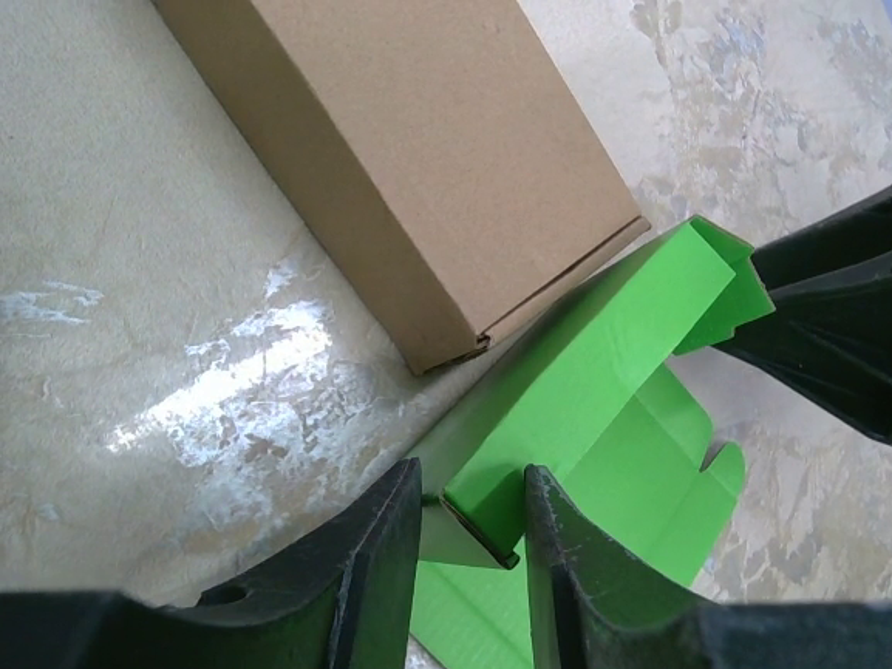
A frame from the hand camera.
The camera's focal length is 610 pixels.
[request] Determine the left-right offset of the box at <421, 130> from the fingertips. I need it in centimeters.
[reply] Looks like 1.6 cm to the left.
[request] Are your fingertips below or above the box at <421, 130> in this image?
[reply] In the image, the fingertips are below the box at <421, 130>.
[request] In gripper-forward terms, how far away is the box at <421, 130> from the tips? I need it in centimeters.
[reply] 9.5 cm more.
